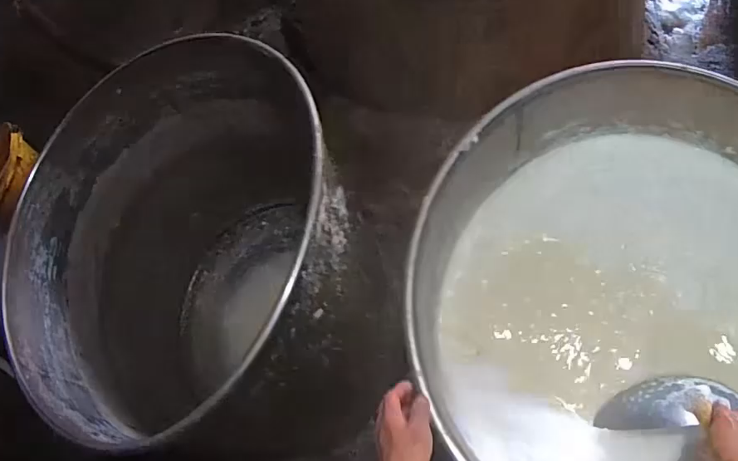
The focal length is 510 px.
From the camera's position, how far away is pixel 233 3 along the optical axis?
2.058m

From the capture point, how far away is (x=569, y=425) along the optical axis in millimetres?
716

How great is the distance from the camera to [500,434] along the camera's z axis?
750mm

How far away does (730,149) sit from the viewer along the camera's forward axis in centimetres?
76.5

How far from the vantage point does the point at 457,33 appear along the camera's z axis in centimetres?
121.0

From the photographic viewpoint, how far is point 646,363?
28.93 inches

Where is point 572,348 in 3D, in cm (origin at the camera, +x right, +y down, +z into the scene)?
(32.1, 19.2, 76.1)

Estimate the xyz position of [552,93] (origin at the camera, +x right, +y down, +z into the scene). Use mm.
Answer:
(288, -227, 777)

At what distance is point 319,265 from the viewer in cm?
80.2

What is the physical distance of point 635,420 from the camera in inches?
24.62

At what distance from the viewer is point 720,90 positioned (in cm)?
69.3
